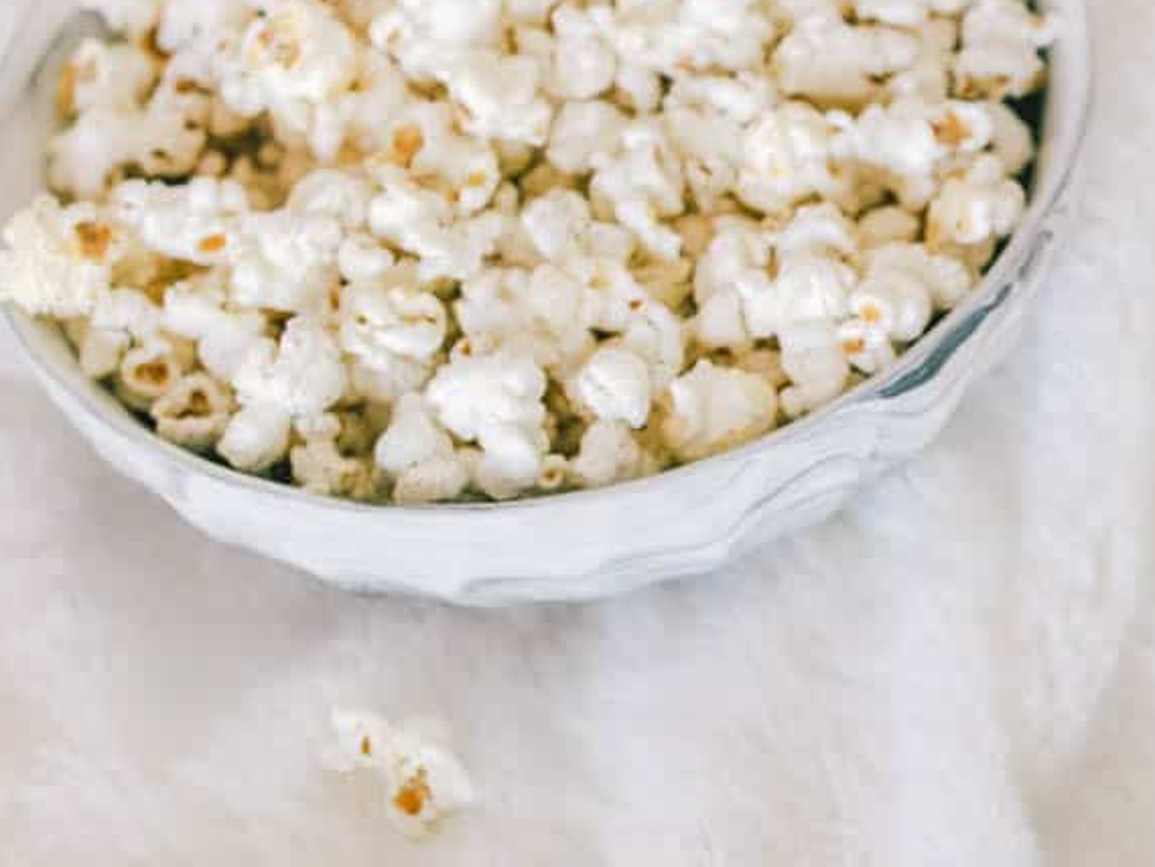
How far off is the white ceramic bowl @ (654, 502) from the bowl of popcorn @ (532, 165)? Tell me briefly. 8.1 centimetres or so.
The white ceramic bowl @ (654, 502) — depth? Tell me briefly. About 75.1 centimetres from the camera.
